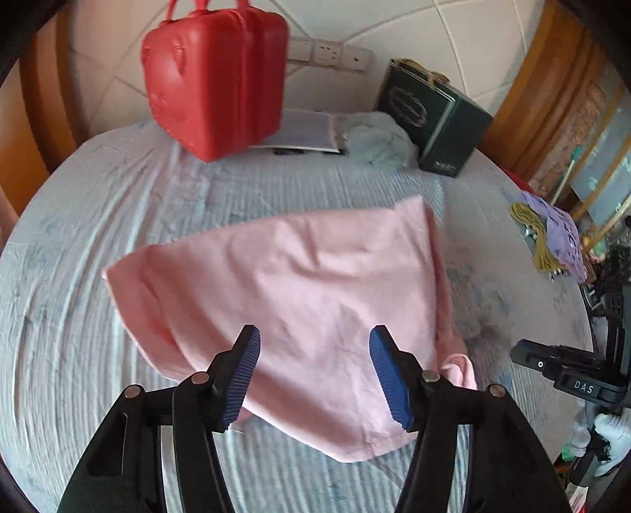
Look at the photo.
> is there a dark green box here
Yes.
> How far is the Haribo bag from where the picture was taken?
There isn't a Haribo bag in this view.
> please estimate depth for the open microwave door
I can't see the open microwave door here.
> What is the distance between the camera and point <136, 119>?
Maybe 0.461 meters.
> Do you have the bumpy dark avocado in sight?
No.
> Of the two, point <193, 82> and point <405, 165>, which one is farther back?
Point <405, 165> is further.
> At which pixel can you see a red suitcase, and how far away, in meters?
<213, 75>, 0.194 meters
